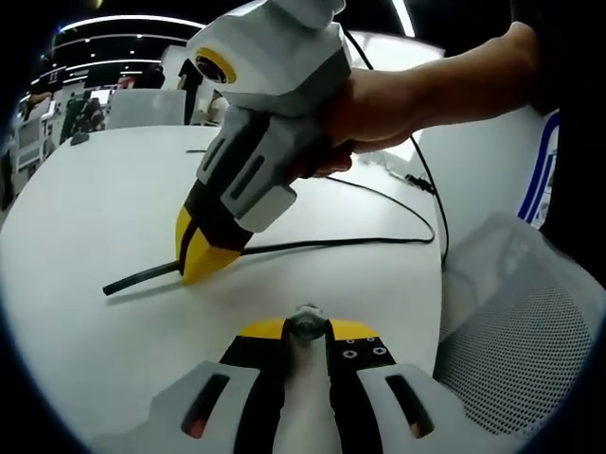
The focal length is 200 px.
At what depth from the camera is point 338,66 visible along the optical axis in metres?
0.072

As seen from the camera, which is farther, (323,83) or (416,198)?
(416,198)

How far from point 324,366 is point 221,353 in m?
0.065

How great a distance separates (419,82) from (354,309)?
0.589ft

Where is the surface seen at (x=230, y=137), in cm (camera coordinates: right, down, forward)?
(-4.8, -5.8, 11.2)

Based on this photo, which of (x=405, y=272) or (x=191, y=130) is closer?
(x=405, y=272)

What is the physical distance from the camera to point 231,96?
9.4 cm

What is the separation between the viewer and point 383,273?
22.0 centimetres

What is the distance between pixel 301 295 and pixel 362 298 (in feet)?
0.196

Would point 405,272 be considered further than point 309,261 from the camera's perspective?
Yes

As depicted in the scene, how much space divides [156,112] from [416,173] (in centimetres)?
253.6

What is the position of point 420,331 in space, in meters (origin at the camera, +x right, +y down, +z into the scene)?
(0.110, 0.099, 0.151)

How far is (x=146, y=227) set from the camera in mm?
154

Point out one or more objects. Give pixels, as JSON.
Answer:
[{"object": "small grey cable gland", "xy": [306, 323]}, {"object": "black cable", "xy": [331, 242]}]

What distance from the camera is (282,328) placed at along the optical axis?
0.315ft

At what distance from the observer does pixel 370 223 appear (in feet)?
1.137

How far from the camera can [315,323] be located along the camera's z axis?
4.44 inches

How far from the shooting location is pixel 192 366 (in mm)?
78
